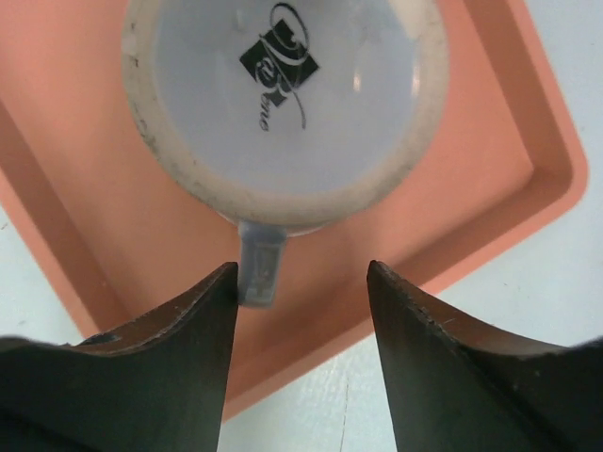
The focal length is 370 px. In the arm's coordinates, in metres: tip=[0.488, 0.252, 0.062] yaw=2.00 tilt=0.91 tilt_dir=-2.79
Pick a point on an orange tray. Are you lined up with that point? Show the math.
Orange tray: at (551, 179)
Spot straight below the gripper: (298, 265)
Offset right in the image ≈ 0.118 m
Offset up in the image ≈ 0.039 m
Image right, in the arm's axes = (cos(yaw), sin(yaw)) = (cos(2.00), sin(2.00)) = (-0.416, 0.909)
Image up, in the arm's axes = (-sin(yaw), cos(yaw)) = (-0.909, -0.416)
Move = offset right · image right + offset up · image up = 0.118 · (-0.416, 0.909) + 0.039 · (-0.909, -0.416) = (-0.085, 0.091) m
New position = tip + move = (0.488, 0.252) + (-0.085, 0.091) = (0.403, 0.343) m
Length of the move = √((-0.085)² + 0.091²) = 0.125 m
Lined up (within 0.02 m)? 0.125 ≥ 0.02, so no
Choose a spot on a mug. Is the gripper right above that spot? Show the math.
Mug: at (283, 89)
Spot straight below the gripper: (298, 265)
Offset right in the image ≈ -0.009 m
Offset up in the image ≈ 0.047 m
Image right, in the arm's axes = (cos(yaw), sin(yaw)) = (cos(2.00), sin(2.00)) = (-0.416, 0.909)
Image up, in the arm's axes = (-sin(yaw), cos(yaw)) = (-0.909, -0.416)
Move = offset right · image right + offset up · image up = -0.009 · (-0.416, 0.909) + 0.047 · (-0.909, -0.416) = (-0.039, -0.028) m
New position = tip + move = (0.488, 0.252) + (-0.039, -0.028) = (0.449, 0.224) m
Length of the move = √((-0.039)² + (-0.028)²) = 0.048 m
Lined up (within 0.02 m)? 0.048 ≥ 0.02, so no
